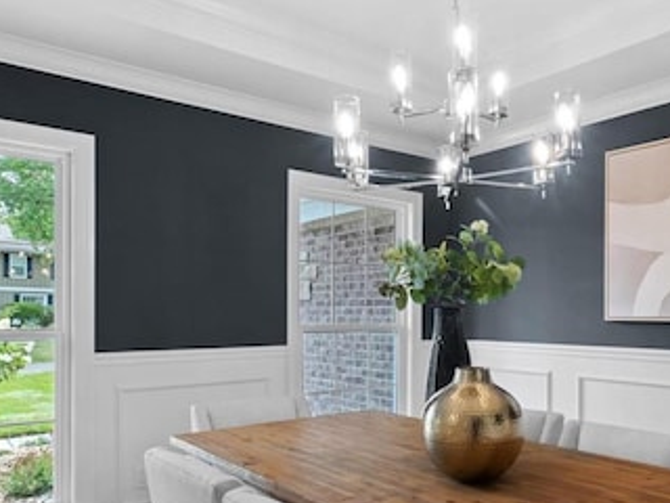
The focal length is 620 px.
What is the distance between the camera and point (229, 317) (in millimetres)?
3822

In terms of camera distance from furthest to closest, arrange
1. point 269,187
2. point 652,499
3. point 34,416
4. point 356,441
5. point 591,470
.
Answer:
1. point 269,187
2. point 34,416
3. point 356,441
4. point 591,470
5. point 652,499

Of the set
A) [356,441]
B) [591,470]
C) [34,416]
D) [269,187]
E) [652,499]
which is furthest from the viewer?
[269,187]

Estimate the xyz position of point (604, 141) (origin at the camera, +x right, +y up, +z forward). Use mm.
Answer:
(1623, 669, 3523)

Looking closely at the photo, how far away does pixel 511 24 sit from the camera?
10.1ft

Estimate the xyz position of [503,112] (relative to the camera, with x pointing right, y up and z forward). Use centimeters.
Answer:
(55, 45, 195)

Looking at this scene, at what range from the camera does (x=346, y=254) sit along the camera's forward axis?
14.3 ft

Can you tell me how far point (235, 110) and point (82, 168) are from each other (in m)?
0.91

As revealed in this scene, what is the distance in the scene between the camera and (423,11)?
3.04 meters

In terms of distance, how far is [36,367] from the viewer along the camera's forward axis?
3.39 metres

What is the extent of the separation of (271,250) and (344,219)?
2.10 feet

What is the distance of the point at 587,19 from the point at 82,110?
8.48ft

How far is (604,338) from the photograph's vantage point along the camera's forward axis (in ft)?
11.2

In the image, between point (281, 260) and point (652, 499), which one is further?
point (281, 260)

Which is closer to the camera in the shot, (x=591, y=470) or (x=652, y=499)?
(x=652, y=499)

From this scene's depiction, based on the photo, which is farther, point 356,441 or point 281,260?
point 281,260

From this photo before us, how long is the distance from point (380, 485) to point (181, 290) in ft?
7.41

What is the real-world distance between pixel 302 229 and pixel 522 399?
1.84 metres

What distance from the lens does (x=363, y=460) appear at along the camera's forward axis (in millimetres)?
1973

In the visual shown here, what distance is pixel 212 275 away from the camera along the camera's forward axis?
3793 mm

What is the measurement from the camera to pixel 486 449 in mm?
1551

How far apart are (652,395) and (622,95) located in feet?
5.66

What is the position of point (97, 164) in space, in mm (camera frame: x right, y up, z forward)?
(-1167, 431, 3524)
